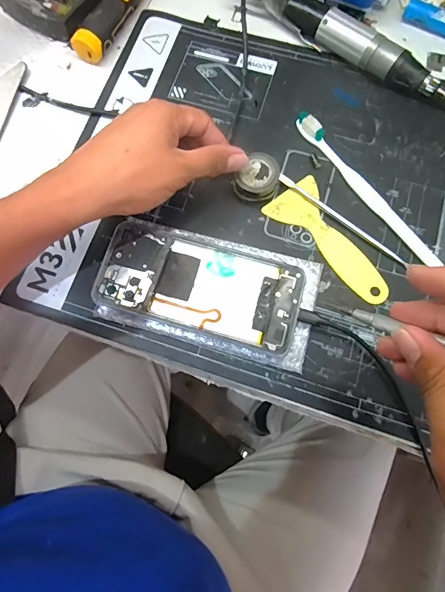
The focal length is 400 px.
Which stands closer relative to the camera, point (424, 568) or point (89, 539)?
point (89, 539)

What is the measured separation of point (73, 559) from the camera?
274 mm

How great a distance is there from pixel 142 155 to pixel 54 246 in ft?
0.414

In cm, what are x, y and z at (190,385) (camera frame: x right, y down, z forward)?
(-8.6, 23.4, 107.8)

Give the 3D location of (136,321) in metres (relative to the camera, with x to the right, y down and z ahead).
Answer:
(-0.070, 0.020, 0.325)

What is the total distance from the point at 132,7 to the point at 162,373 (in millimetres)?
455

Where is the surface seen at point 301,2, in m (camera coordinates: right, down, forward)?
(0.077, -0.288, 0.375)

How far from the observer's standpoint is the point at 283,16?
0.388 meters

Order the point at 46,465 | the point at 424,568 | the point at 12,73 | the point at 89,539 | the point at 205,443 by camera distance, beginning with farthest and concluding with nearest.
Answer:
the point at 424,568
the point at 205,443
the point at 46,465
the point at 12,73
the point at 89,539

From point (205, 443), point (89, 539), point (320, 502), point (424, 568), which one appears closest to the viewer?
point (89, 539)

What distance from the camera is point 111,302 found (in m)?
0.320

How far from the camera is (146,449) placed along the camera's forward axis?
1.720 feet

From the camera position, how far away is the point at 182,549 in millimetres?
357

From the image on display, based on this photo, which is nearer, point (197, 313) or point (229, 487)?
point (197, 313)

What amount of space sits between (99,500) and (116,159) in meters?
0.276

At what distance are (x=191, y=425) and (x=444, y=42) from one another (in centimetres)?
58.2

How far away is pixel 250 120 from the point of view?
0.376m

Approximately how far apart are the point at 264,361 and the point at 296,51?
0.320 metres

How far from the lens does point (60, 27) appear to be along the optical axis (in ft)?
1.258

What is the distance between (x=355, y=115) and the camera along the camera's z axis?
0.381m

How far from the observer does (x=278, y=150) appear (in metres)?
0.370

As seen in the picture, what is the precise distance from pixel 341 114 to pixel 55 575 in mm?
430

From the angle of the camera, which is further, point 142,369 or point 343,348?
point 142,369
